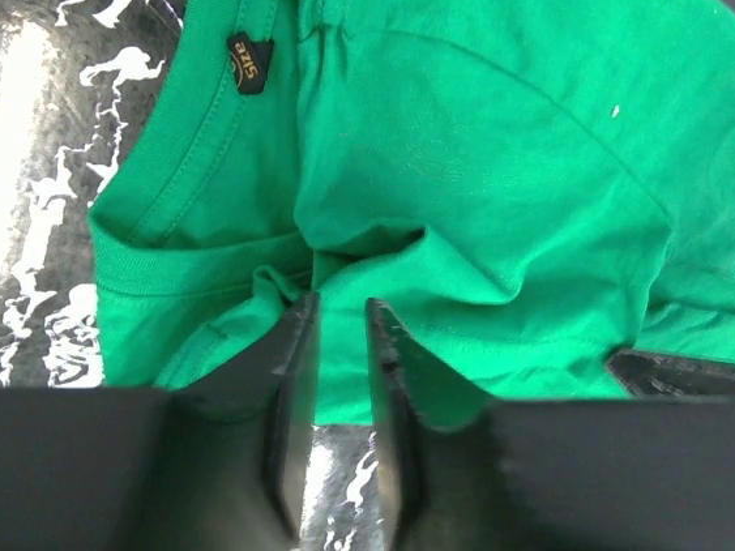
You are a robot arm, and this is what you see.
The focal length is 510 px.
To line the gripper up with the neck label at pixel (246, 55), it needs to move 3.0 centimeters left.
